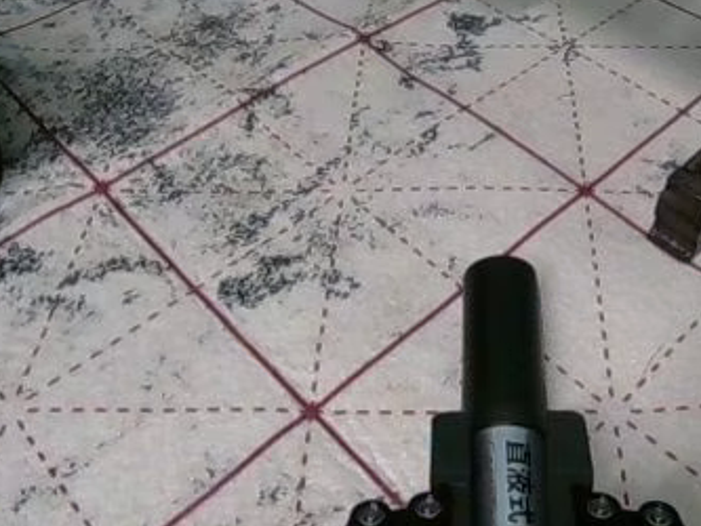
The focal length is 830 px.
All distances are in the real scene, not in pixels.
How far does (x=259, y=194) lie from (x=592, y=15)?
14.4 cm

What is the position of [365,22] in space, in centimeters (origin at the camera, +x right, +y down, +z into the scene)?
(0.5, -8.9, 30.3)

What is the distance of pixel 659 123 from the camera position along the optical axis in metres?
0.25

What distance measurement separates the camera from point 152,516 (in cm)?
19.2

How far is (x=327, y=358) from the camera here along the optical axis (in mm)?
212

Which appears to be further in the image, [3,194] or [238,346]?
[3,194]

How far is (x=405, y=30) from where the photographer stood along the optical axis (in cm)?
29.8

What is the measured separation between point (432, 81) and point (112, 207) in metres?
0.11

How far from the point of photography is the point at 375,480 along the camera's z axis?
19.1 centimetres

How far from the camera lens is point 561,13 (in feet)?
0.98

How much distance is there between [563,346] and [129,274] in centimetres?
11.7

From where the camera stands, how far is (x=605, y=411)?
0.19 m

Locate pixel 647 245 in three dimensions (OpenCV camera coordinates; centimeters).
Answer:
(8.3, -0.5, 22.3)

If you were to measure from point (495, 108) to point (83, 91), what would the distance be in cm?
13.9

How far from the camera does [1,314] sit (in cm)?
23.2

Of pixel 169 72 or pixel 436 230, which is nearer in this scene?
pixel 436 230
